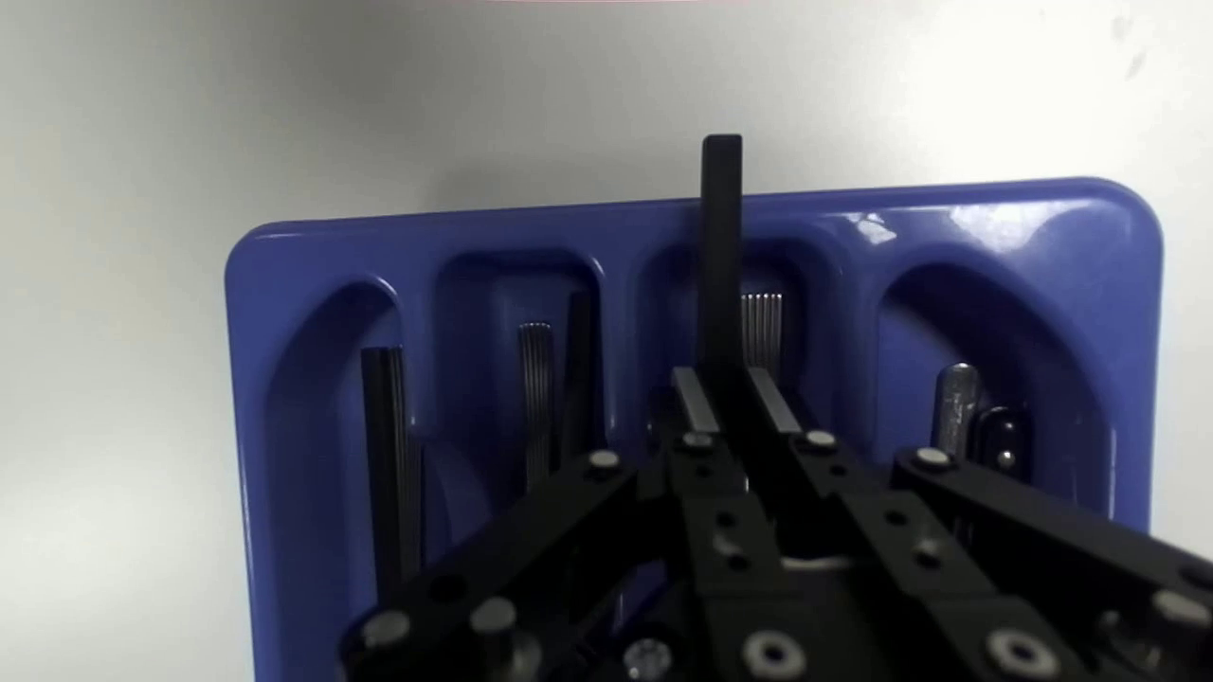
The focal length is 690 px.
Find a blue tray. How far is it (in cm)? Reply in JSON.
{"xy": [323, 242], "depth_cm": 22.9}
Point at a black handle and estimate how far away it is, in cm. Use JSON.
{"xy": [722, 246], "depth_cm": 17.2}
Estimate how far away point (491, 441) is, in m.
0.257
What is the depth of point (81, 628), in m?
0.329
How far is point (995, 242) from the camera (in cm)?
18.2
